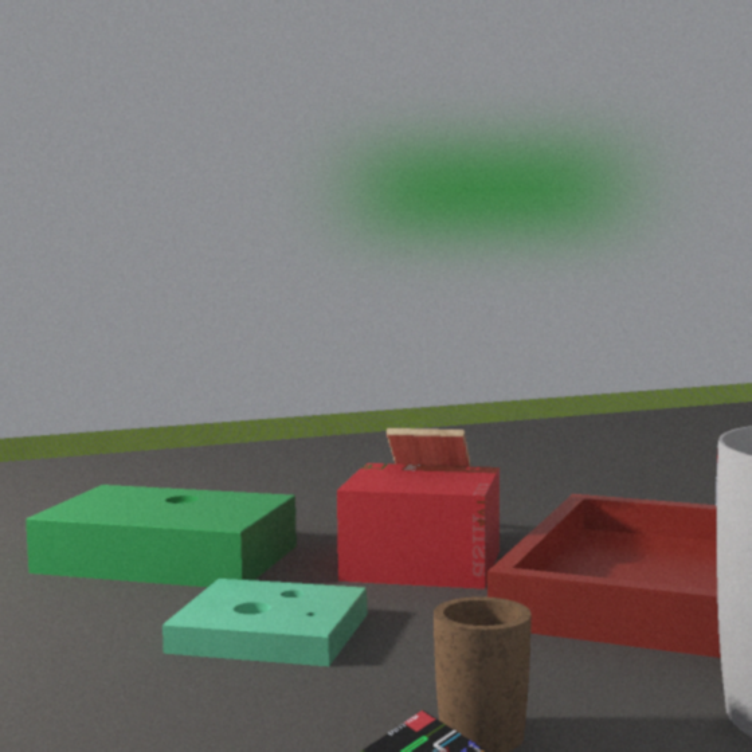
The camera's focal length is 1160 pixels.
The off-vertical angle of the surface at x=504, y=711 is 4 degrees.
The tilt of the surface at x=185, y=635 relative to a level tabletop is 90 degrees.
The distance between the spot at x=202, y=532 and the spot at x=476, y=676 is 218 mm.
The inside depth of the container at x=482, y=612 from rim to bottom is 37 mm.
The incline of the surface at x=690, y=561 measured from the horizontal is 0 degrees.
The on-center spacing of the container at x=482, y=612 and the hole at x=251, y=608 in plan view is 133 mm.
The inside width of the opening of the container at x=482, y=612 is 26 mm.
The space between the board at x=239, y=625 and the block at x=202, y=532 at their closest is 22 mm.
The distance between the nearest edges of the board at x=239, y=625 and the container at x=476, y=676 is 69 mm.
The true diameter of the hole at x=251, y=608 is 16 mm.
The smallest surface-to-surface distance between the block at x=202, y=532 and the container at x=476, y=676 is 175 mm.
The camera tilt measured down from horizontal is 8 degrees.
